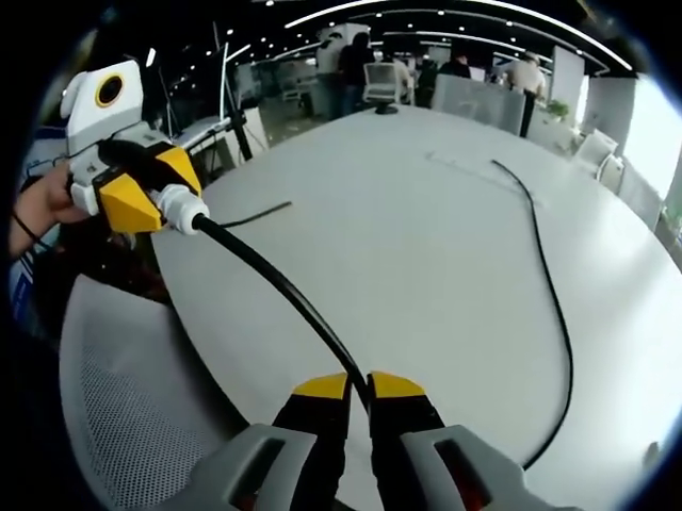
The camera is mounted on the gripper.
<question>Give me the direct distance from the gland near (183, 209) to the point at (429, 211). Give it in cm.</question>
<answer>33.6</answer>
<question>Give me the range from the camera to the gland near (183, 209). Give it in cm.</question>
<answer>8.0</answer>
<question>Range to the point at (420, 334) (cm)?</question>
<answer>21.6</answer>
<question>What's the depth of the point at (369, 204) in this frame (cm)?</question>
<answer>36.4</answer>
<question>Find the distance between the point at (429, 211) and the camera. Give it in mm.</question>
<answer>341</answer>
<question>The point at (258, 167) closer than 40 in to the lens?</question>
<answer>yes</answer>
